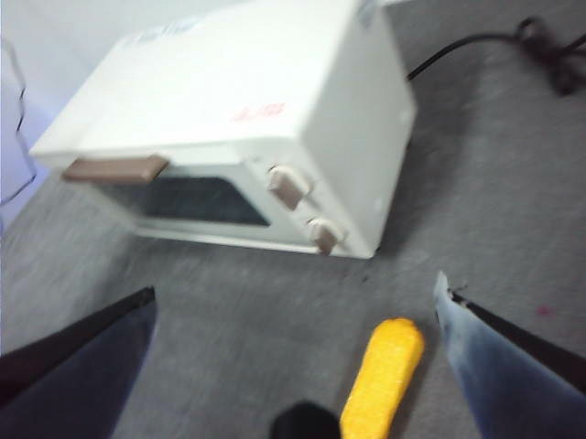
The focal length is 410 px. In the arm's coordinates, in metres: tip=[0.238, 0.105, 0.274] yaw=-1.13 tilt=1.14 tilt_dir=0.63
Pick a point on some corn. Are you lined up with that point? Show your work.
Corn: pixel (384, 380)
Where the gripper would land, going straight down: below the picture
Offset right in the picture ≈ -0.022 m
Offset up in the picture ≈ 0.062 m
Picture right, in the arm's axes = (cos(yaw), sin(yaw)) = (cos(-1.13), sin(-1.13)) = (0.427, -0.904)
Picture up, in the arm's axes = (-sin(yaw), cos(yaw)) = (0.904, 0.427)
Move = offset right * picture right + offset up * picture up = -0.022 * (0.427, -0.904) + 0.062 * (0.904, 0.427) = (0.047, 0.046) m
Goal = tip + move = (0.238, 0.105) + (0.047, 0.046) = (0.285, 0.151) m
Distance to move = sqrt(0.047^2 + 0.046^2) = 0.066 m
Lined up (within 0.02 m)? 0.066 >= 0.02, so no
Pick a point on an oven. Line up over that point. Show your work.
Oven: pixel (238, 128)
Where the gripper would land, going straight down: below the picture
Offset right in the picture ≈ -0.072 m
Offset up in the picture ≈ 0.194 m
Picture right, in the arm's axes = (cos(yaw), sin(yaw)) = (cos(-1.13), sin(-1.13)) = (0.427, -0.904)
Picture up, in the arm's axes = (-sin(yaw), cos(yaw)) = (0.904, 0.427)
Move = offset right * picture right + offset up * picture up = -0.072 * (0.427, -0.904) + 0.194 * (0.904, 0.427) = (0.145, 0.148) m
Goal = tip + move = (0.238, 0.105) + (0.145, 0.148) = (0.383, 0.253) m
Distance to move = sqrt(0.145^2 + 0.148^2) = 0.207 m
Already lined up (within 0.02 m)? 0.207 >= 0.02, so no
